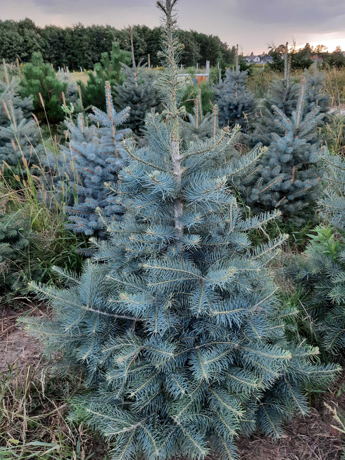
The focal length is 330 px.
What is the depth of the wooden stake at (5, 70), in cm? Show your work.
Edge pixels: (3, 58), (8, 85)
True span ~ 36.4 cm
Span in the image = sqrt((8 - 3)**2 + (85 - 58)**2) = 27 px
Depth = focal length * true span / span in the image = 330 * 36.4 / 27 = 444.9 cm
